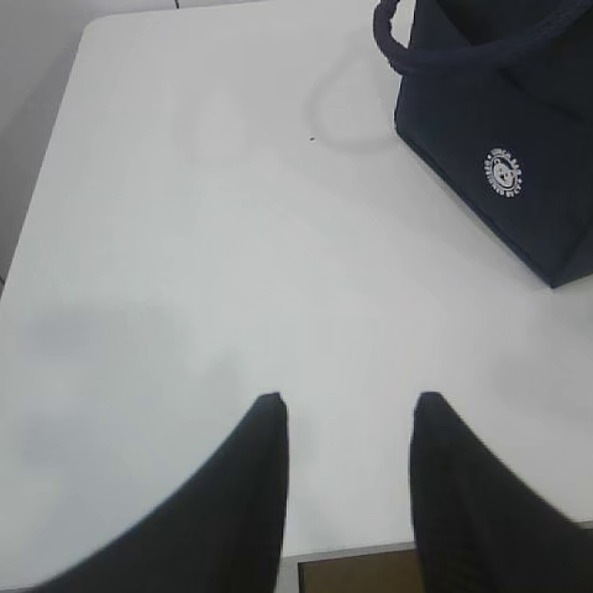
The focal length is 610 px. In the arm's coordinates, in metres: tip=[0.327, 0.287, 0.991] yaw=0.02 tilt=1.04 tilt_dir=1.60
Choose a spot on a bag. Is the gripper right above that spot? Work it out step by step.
Bag: at (560, 137)
Where the gripper would land: below the image
Error right in the image ≈ 0.123 m
Error up in the image ≈ 0.238 m
Image right, in the arm's axes = (cos(yaw), sin(yaw)) = (cos(0.02), sin(0.02)) = (1.000, 0.020)
Image up, in the arm's axes = (-sin(yaw), cos(yaw)) = (-0.020, 1.000)
Move = error right × image right + error up × image up = 0.123 × (1.000, 0.020) + 0.238 × (-0.020, 1.000) = (0.118, 0.240) m
New position = tip + move = (0.327, 0.287) + (0.118, 0.240) = (0.445, 0.527) m
Length of the move = √(0.118² + 0.240²) = 0.267 m
Lined up (within 0.02 m)? 0.267 ≥ 0.02, so no
